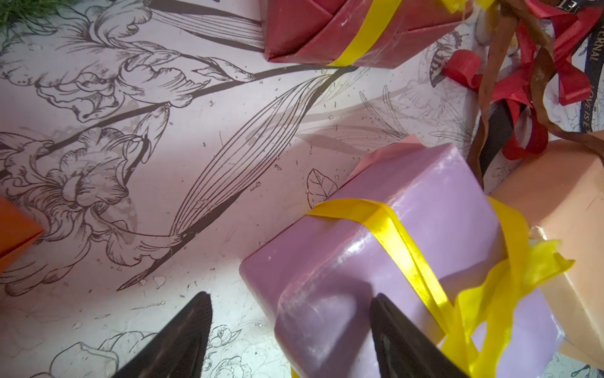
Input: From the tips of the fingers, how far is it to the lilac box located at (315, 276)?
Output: 1.8 centimetres.
